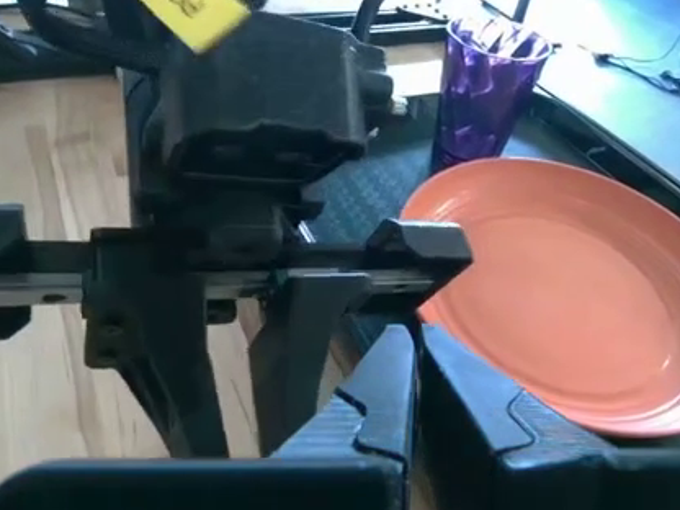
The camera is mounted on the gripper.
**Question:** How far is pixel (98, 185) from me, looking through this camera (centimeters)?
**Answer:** 43.4

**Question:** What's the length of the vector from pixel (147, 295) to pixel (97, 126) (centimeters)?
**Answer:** 39.9

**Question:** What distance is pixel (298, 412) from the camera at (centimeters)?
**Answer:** 16.2

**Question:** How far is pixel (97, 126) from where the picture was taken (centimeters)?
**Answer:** 49.3

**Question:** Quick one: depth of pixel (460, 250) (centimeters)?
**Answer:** 19.6

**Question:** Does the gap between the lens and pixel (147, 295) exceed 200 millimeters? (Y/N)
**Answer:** N

